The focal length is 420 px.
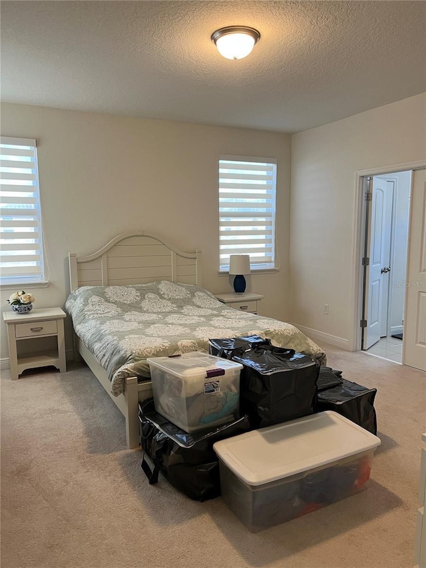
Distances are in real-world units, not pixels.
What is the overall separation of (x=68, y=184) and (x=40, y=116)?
684mm

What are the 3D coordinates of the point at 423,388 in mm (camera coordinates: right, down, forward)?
(1802, 897, 3590)

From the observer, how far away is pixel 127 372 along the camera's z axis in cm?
257

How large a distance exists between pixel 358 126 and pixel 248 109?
1183mm

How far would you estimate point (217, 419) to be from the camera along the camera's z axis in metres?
2.22

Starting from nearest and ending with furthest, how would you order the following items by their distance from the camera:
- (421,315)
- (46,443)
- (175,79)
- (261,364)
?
(261,364) < (46,443) < (175,79) < (421,315)

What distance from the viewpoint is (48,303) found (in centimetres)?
430

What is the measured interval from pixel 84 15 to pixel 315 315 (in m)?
4.01

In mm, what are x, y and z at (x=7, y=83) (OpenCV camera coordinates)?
(-1677, -1637, 3418)

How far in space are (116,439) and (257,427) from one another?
106 centimetres

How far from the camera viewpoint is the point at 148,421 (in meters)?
2.42

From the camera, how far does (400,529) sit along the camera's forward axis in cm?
194

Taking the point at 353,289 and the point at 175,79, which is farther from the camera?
the point at 353,289

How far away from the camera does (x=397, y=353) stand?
15.3 ft

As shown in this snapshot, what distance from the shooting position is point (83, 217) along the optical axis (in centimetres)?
439

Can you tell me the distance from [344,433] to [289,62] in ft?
8.39

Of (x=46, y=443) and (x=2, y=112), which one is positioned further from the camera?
(x=2, y=112)

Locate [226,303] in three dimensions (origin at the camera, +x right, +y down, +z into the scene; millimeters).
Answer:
(157, 222, 4812)

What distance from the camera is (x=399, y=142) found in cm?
397

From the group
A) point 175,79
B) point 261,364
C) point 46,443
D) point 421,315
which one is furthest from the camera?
point 421,315

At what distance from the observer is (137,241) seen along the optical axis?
15.2 feet

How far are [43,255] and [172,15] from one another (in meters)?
2.69

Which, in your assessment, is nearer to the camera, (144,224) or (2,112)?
(2,112)
